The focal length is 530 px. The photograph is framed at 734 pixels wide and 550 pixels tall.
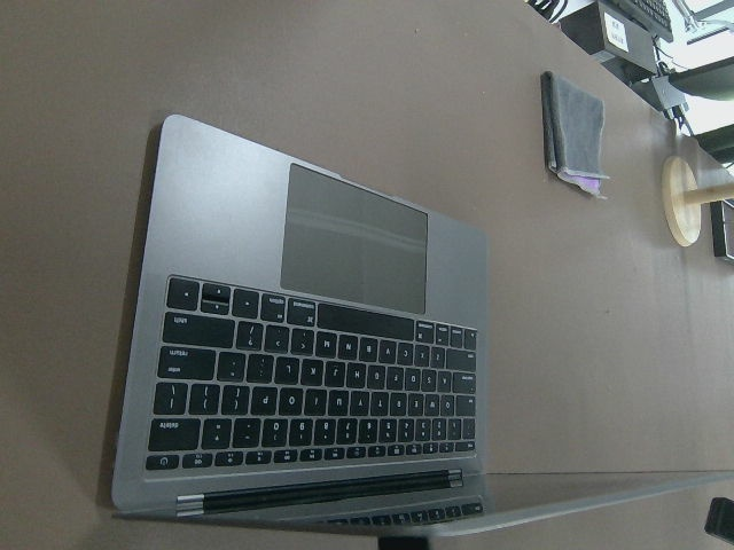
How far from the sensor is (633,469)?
0.667 meters

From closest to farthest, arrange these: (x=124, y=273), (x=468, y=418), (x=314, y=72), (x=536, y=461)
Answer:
1. (x=124, y=273)
2. (x=314, y=72)
3. (x=468, y=418)
4. (x=536, y=461)

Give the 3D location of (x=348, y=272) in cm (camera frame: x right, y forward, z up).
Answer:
(-1.4, 37.8, 0.4)

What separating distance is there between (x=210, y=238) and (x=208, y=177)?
1.47 inches

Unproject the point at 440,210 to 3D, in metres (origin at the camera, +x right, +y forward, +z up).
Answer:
(0.064, 0.469, 0.060)

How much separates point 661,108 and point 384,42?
83.0cm

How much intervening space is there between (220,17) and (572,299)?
0.465 m

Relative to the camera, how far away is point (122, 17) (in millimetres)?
299

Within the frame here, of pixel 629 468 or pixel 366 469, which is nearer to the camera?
pixel 366 469

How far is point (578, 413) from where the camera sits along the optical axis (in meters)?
0.591

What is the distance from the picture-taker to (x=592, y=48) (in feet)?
2.854

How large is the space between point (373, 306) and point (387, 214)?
0.241ft

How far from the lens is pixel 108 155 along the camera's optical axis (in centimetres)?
28.6

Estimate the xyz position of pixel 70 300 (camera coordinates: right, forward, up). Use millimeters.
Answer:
(-148, 266, -11)

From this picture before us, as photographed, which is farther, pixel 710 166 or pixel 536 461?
pixel 710 166

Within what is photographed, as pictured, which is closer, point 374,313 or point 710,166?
point 374,313

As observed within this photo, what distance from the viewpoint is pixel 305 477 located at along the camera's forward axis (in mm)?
335

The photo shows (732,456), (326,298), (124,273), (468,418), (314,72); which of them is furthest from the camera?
(732,456)

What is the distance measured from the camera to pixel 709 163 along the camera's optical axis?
1036mm

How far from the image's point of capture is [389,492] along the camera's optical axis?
37.7 cm

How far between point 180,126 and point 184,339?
0.123 meters

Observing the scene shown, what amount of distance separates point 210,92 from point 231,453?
218mm

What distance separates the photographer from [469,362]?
18.04 inches
